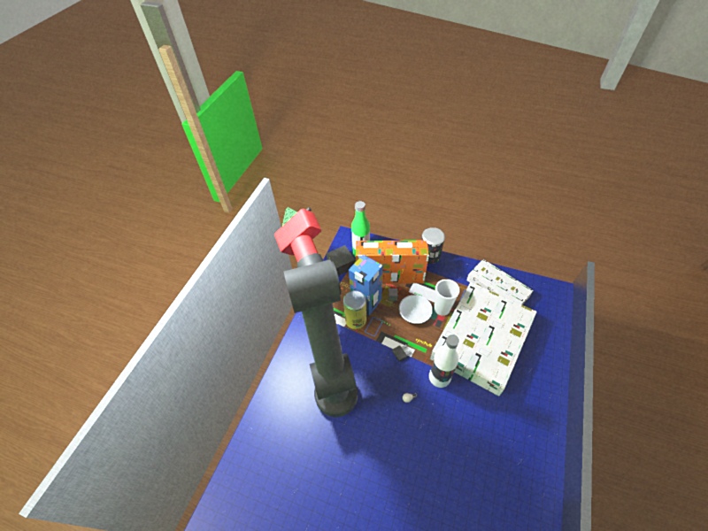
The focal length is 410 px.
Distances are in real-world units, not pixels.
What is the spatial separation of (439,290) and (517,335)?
254 mm

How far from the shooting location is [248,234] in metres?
1.434

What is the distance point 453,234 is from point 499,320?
3.806ft

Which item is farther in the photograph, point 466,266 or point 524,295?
point 466,266

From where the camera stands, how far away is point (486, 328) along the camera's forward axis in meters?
1.181

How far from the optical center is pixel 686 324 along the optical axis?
1.911 metres

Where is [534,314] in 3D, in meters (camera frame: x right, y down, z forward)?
(0.534, 0.146, 1.204)

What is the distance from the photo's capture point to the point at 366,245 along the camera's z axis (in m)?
1.258

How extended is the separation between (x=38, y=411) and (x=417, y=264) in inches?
69.34

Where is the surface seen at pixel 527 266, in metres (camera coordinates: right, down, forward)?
(0.917, 0.007, 2.141)

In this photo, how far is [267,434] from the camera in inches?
42.38

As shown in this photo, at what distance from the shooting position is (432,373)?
43.73 inches

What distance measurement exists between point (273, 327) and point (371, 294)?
0.821 m

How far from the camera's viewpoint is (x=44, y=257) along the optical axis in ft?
7.504

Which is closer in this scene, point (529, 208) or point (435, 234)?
point (435, 234)

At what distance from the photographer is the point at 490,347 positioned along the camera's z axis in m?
1.145

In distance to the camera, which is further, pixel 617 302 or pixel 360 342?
pixel 617 302
